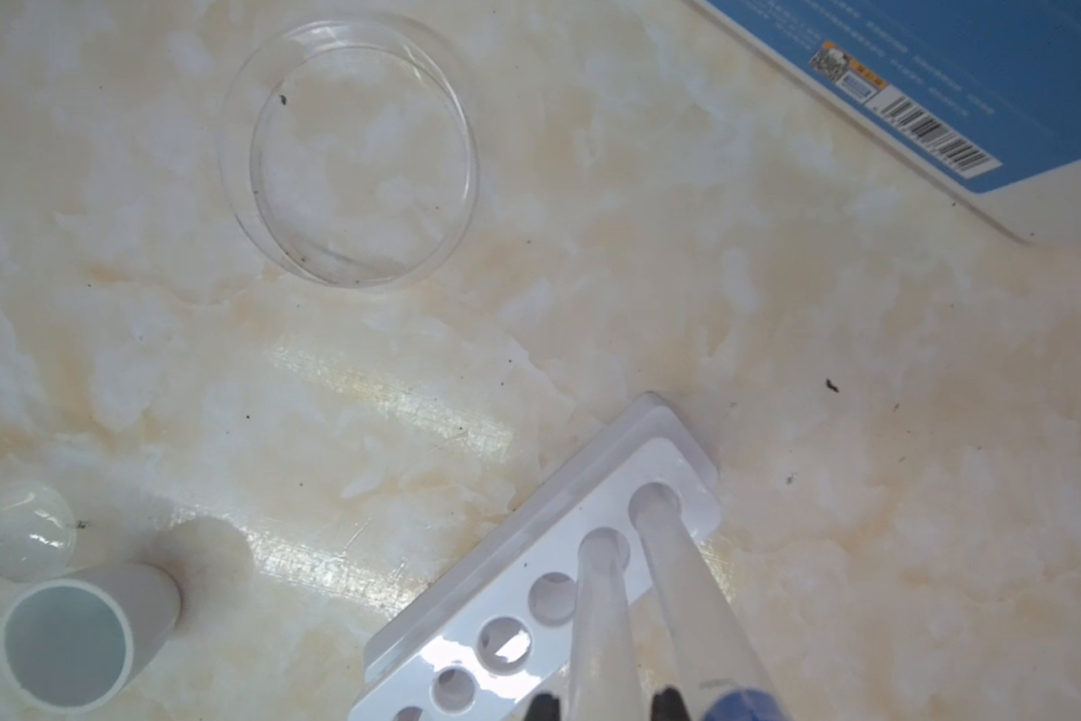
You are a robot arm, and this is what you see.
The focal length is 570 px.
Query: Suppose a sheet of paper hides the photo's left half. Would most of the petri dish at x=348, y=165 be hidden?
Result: yes
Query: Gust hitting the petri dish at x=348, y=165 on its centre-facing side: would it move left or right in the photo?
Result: left
